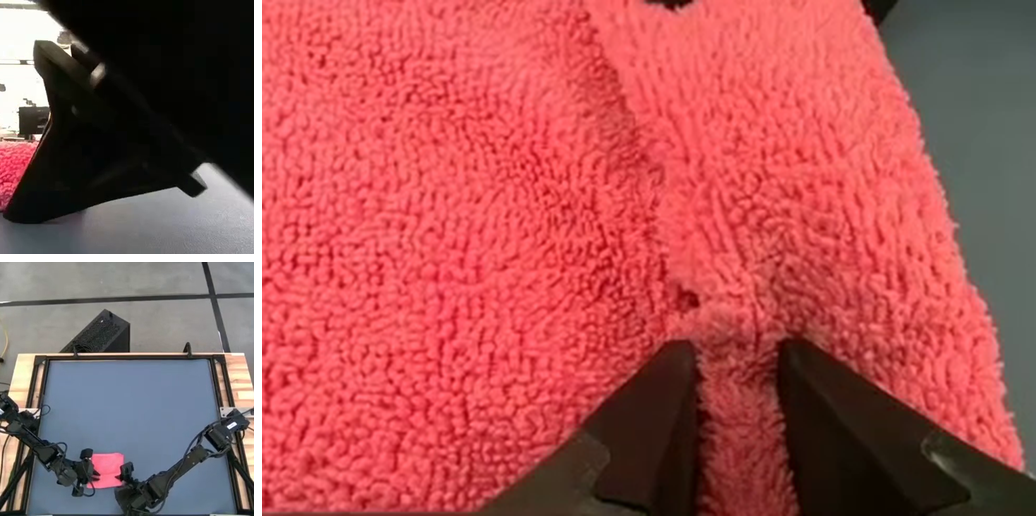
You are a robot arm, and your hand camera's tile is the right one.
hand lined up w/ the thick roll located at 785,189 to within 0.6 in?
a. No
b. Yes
a
